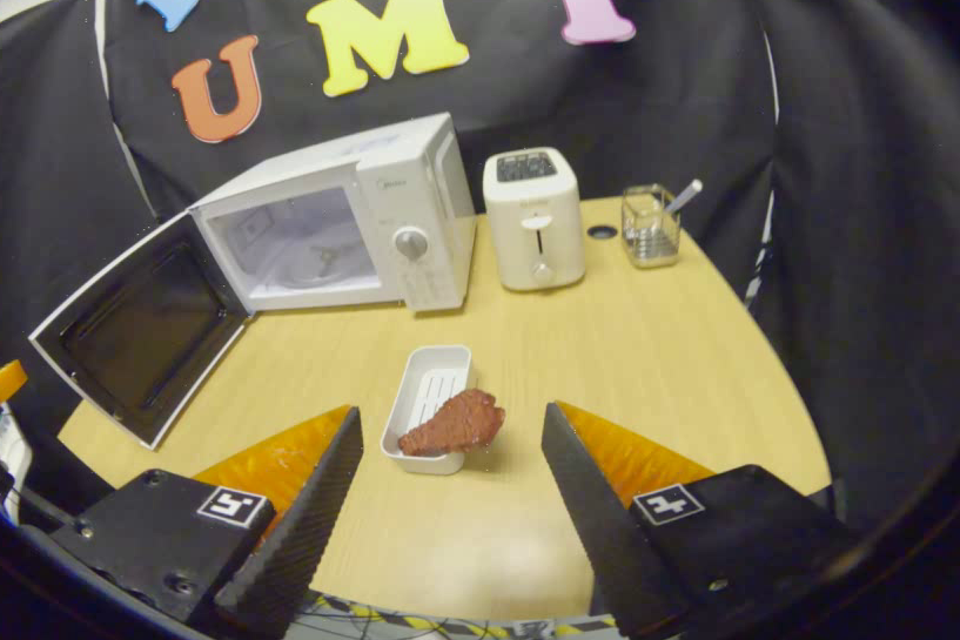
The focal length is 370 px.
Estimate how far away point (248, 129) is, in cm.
85.5
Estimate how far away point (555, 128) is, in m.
0.76
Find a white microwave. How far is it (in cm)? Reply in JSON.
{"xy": [417, 174], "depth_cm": 40.3}
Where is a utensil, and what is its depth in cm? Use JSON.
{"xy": [686, 197], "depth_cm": 39.5}
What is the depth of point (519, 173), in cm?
51.2
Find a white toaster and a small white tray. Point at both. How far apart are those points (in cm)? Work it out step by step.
White toaster: at (531, 215), depth ~ 45.3 cm
Small white tray: at (422, 395), depth ~ 38.0 cm
Offset across the image ~ 26.6 cm
Depth offset = 45.3 - 38.0 = 7.3 cm
Straight-line distance = sqrt(offset across the image**2 + depth offset**2) = sqrt(26.6**2 + 7.3**2) = 27.6 cm
